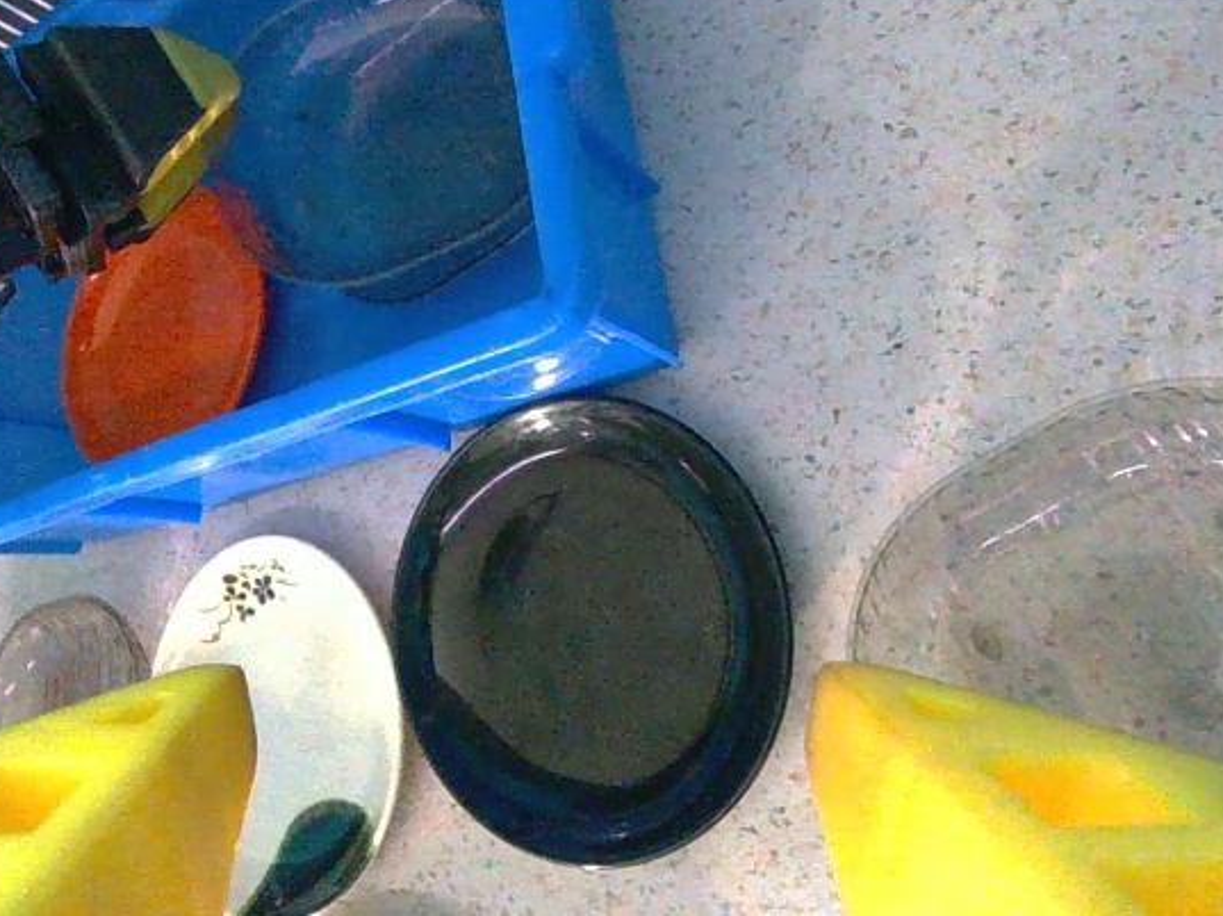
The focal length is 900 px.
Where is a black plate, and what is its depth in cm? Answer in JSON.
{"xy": [595, 607], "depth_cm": 30.4}
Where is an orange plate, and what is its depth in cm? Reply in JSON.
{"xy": [165, 329], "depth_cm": 45.6}
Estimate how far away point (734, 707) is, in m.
0.262
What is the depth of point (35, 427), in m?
0.456
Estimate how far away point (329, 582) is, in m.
0.365
